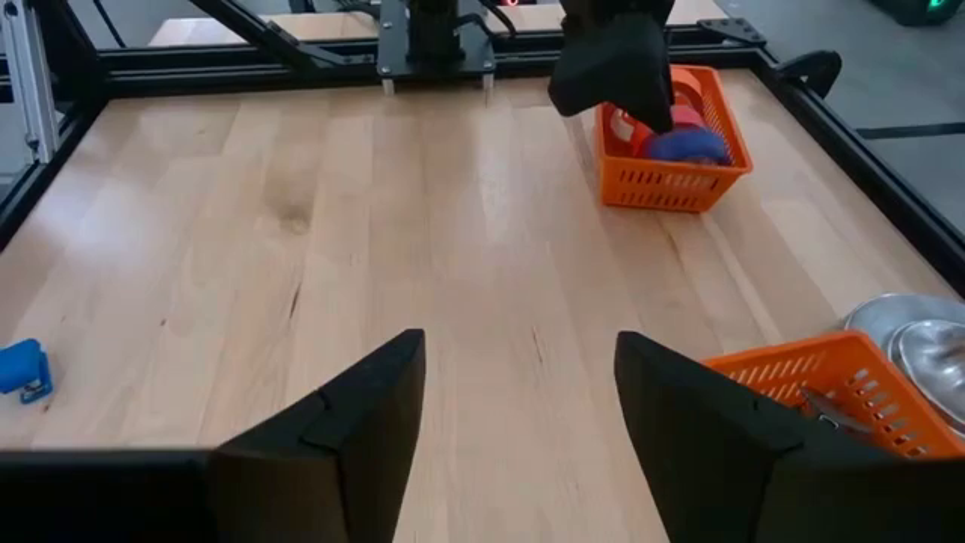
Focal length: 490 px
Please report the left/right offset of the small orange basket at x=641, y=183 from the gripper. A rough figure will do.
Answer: right: 12 centimetres
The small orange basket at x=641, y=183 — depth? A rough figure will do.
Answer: 38 centimetres
